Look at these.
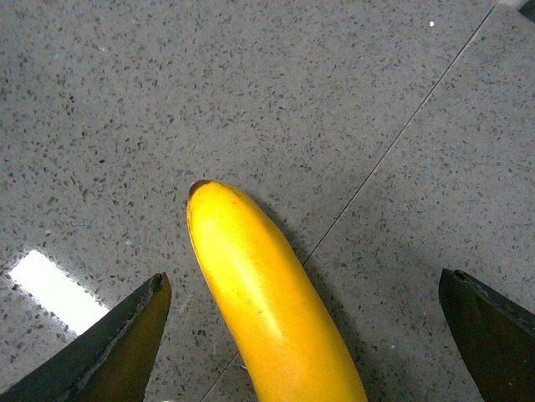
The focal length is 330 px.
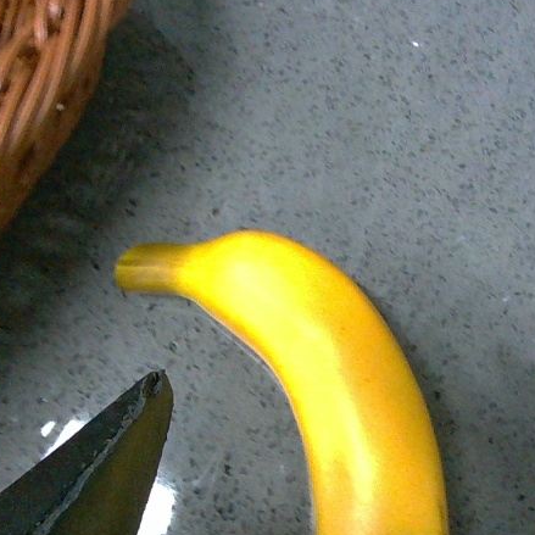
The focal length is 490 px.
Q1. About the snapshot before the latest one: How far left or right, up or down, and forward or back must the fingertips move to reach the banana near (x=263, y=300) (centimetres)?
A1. 0.9 to the left / 1.9 down / 1.0 forward

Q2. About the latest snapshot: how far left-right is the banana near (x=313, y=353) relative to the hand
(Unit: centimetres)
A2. 0.8 to the left

